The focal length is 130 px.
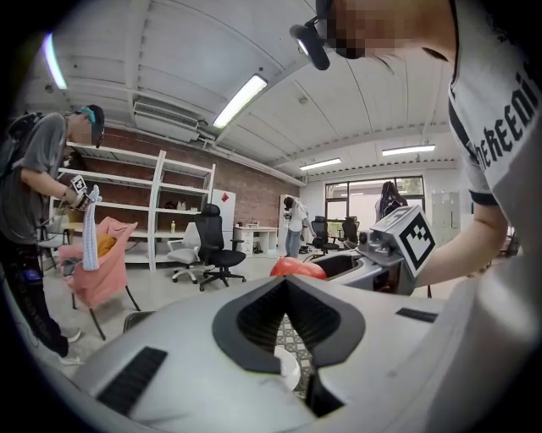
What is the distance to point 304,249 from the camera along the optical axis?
11.045 feet

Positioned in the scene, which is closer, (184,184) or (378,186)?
(184,184)

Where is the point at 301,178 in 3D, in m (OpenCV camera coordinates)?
(0.862, -1.270, 4.485)

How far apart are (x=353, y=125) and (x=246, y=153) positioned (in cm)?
250.3

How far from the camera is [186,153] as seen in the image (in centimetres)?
207.6

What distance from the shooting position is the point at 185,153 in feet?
6.762

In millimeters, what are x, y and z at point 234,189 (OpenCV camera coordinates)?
(-1039, -568, 2892)

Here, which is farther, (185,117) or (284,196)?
(284,196)

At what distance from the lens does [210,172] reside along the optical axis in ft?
6.665

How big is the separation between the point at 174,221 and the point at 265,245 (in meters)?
2.056

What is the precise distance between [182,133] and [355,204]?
4633mm

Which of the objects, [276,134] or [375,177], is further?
[375,177]

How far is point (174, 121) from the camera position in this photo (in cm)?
137.6

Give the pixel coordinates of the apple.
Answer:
[296, 268]

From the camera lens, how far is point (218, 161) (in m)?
2.582

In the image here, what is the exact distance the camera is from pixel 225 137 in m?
2.348

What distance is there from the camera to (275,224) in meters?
3.877

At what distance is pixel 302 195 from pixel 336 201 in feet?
3.964
